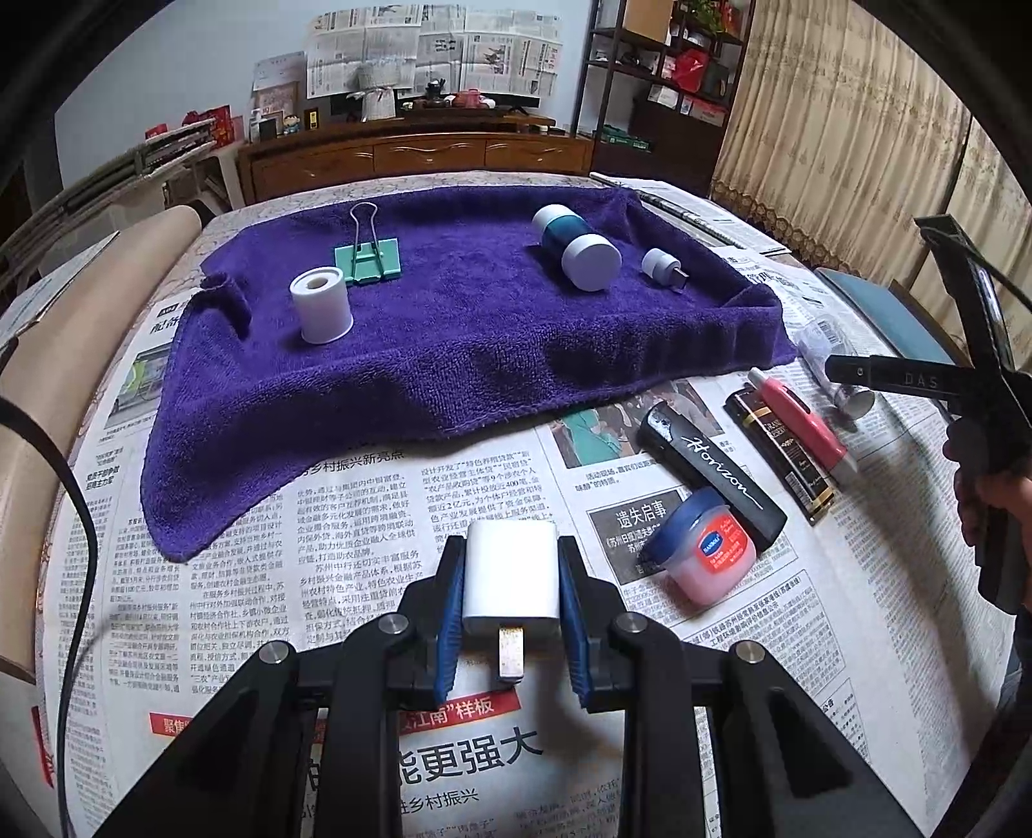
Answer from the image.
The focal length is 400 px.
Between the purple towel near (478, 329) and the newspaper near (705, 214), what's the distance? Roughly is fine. 49 centimetres
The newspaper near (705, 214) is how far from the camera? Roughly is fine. 46 centimetres
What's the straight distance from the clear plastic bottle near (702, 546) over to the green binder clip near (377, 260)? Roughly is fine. 23 centimetres
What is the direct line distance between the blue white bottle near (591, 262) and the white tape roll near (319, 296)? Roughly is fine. 16 centimetres
